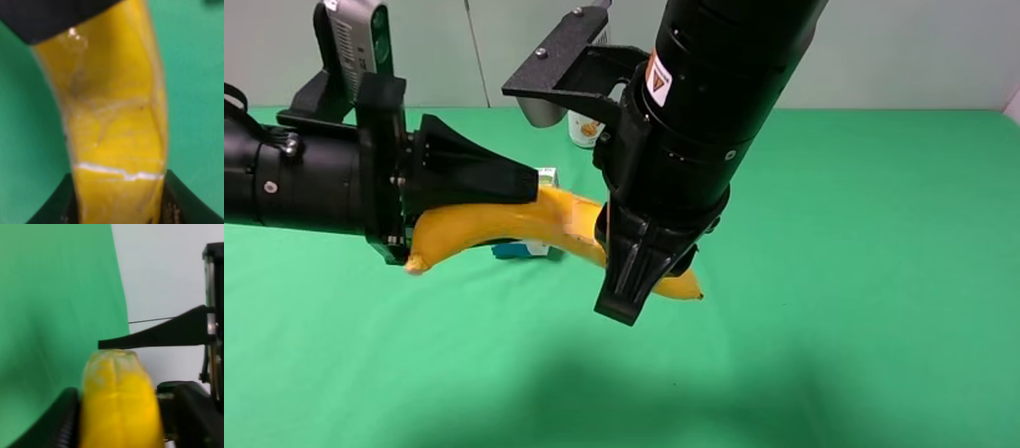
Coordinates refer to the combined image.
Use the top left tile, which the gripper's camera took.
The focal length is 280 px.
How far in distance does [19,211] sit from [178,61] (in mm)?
231

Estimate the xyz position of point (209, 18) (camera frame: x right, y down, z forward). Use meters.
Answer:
(0.098, -0.095, 0.290)

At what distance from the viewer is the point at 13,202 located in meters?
0.306

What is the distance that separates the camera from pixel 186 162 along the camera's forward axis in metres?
0.307

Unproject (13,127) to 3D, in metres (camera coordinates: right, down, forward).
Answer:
(-0.102, 0.016, 0.295)

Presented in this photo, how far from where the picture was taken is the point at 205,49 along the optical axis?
0.293 meters

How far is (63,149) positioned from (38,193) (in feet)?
0.183

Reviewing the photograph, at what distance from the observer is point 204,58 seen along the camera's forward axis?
0.966ft

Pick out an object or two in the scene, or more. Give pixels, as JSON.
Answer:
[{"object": "banana", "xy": [112, 116]}]

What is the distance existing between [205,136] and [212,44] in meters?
0.095

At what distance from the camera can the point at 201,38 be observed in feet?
0.957

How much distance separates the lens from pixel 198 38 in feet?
0.956

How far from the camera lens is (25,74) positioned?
0.944 ft

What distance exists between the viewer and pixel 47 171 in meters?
0.303

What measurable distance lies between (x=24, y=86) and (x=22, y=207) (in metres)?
0.130
